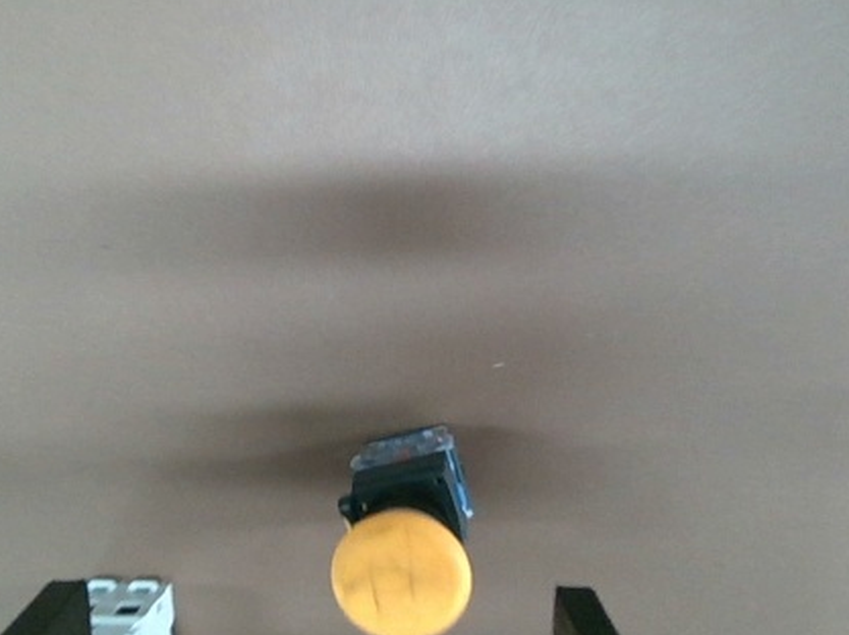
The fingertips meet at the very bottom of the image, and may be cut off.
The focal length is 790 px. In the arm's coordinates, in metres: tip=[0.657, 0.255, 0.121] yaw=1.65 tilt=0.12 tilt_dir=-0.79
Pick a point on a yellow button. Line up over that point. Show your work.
Yellow button: at (402, 570)
Going straight down, the gripper lands at: (379, 418)
Error right in the picture: about 0.013 m
Error up in the picture: about -0.019 m
Picture right, in the arm's axes = (cos(yaw), sin(yaw)) = (cos(1.65), sin(1.65)) = (-0.079, 0.997)
Picture up, in the arm's axes = (-sin(yaw), cos(yaw)) = (-0.997, -0.079)
Move = error right * picture right + error up * picture up = 0.013 * (-0.079, 0.997) + (-0.019) * (-0.997, -0.079) = (0.018, 0.014) m
Goal = tip + move = (0.657, 0.255) + (0.018, 0.014) = (0.675, 0.269) m
Length of the move = sqrt(0.018^2 + 0.014^2) = 0.023 m
Lined up before the move (within 0.02 m)? 0.023 >= 0.02, so no
